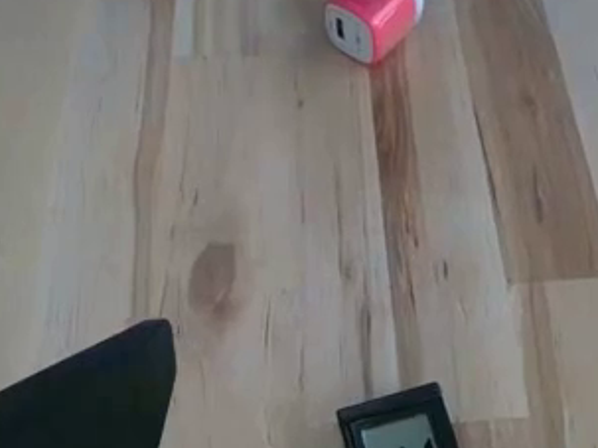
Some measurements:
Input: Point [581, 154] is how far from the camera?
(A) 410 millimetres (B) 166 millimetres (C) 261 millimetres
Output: (C) 261 millimetres
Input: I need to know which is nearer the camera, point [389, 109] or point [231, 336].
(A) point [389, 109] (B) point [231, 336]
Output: (B) point [231, 336]
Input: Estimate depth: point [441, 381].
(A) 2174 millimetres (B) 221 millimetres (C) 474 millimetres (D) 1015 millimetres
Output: (B) 221 millimetres
